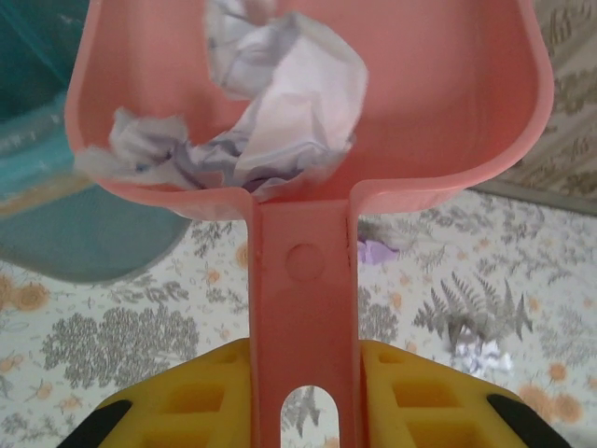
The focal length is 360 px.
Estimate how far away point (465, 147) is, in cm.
11.7
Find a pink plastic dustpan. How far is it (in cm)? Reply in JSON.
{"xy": [459, 102], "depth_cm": 12.3}
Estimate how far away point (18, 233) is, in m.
0.229
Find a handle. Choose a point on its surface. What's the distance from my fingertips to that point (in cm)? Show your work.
Where the fingertips would meet: at (308, 357), depth ~ 9.4 cm
Handle: at (303, 280), depth ~ 8.2 cm
Ahead = object depth - fingertip depth = 8.2 - 9.4 = -1.2 cm
Right of the fingertips ~ -0.1 cm
Down from the fingertips ~ -2.2 cm
Straight-line distance = sqrt(ahead**2 + right**2 + down**2) = sqrt((-1.2)**2 + (-0.1)**2 + (-2.2)**2) = 2.5 cm
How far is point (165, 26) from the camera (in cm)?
13.3
